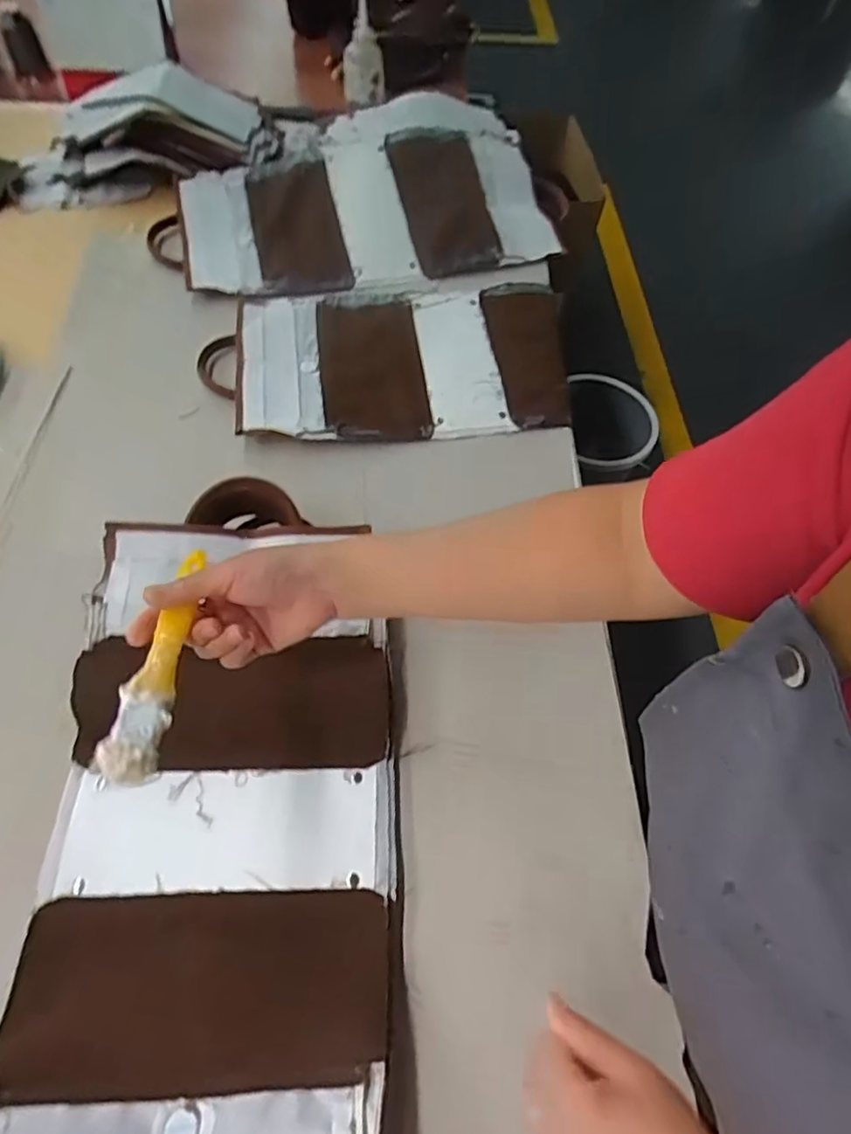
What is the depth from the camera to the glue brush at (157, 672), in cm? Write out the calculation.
Opposite edges: (195, 550), (122, 784)
Actual span across the line of sight ≈ 14.5 cm
Apparent span = √((195 − 122)² + (784 − 550)²) = 245 px
Focal length ≈ 620 px
Distance = focal length × actual span / apparent span = 620 × 14.5 / 245 = 36.7 cm
